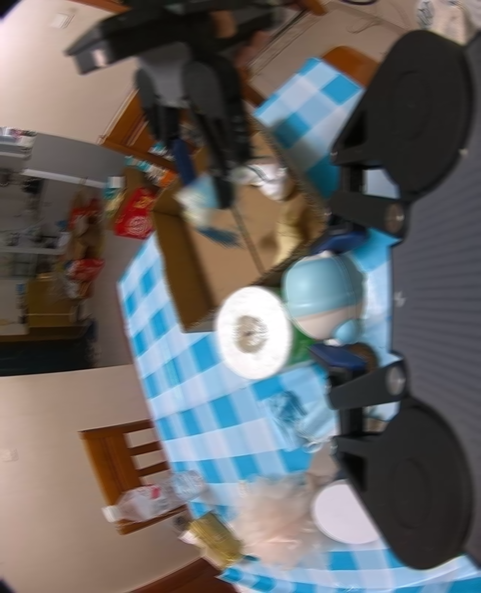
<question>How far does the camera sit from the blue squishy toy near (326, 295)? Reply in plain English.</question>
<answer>The z-distance from the camera to the blue squishy toy near (326, 295) is 12.1 cm.</answer>
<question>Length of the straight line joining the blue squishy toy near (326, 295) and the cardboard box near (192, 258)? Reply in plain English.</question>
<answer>The blue squishy toy near (326, 295) and the cardboard box near (192, 258) sit about 38.0 cm from each other.</answer>
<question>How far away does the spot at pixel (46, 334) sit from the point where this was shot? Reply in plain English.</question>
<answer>The estimated depth of the spot at pixel (46, 334) from the camera is 298.8 cm.</answer>
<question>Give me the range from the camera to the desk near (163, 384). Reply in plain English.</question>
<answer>The z-distance from the camera to the desk near (163, 384) is 56.5 cm.</answer>
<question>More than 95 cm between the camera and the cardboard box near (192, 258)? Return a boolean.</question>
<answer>False</answer>
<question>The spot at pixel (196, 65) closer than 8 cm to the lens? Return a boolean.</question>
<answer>False</answer>
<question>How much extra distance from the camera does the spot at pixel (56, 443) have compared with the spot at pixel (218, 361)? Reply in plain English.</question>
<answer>The range offset of the spot at pixel (56, 443) beyond the spot at pixel (218, 361) is 89.6 cm.</answer>
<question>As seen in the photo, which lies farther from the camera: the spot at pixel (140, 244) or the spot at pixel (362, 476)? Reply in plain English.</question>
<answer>Ranking the spot at pixel (140, 244) and the spot at pixel (362, 476) by depth, the farther comes out as the spot at pixel (140, 244).</answer>
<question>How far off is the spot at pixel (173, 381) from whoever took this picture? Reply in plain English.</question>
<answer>The distance from the camera to the spot at pixel (173, 381) comes out to 54.1 cm.</answer>
